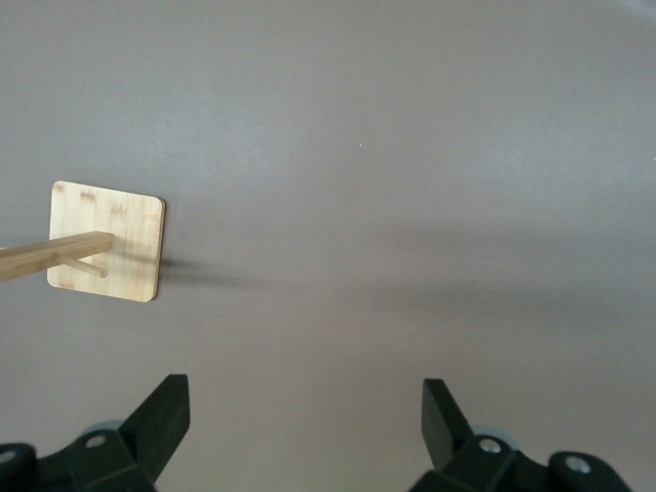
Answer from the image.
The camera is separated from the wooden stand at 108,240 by 57.4 centimeters.
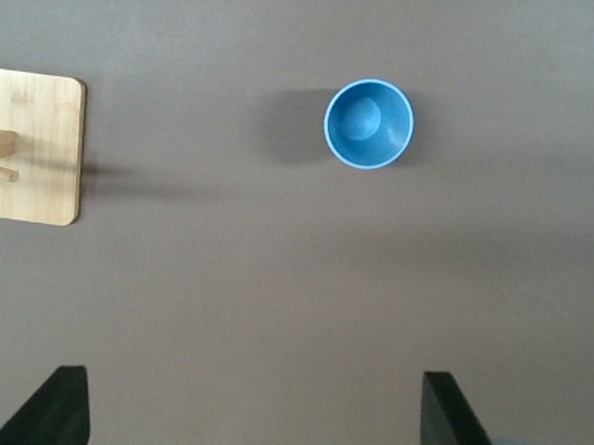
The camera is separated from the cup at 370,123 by 60.0 centimeters.
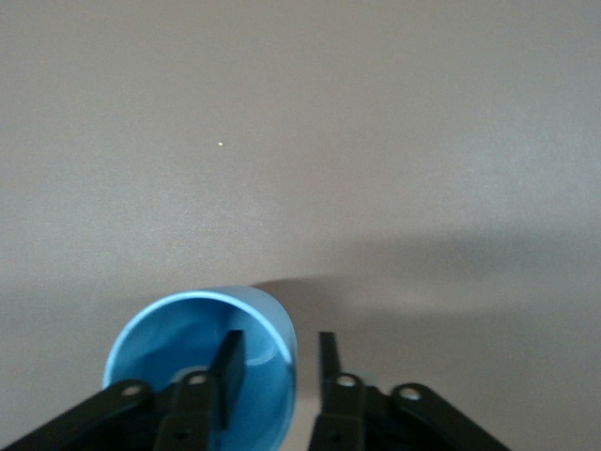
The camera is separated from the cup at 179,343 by 19.2 centimeters.
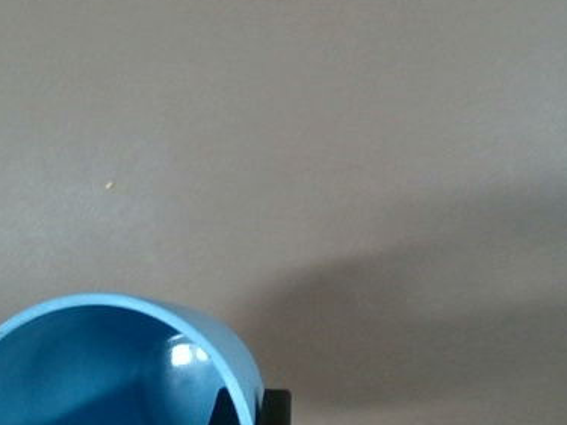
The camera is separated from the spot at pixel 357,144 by 30.7 centimeters.
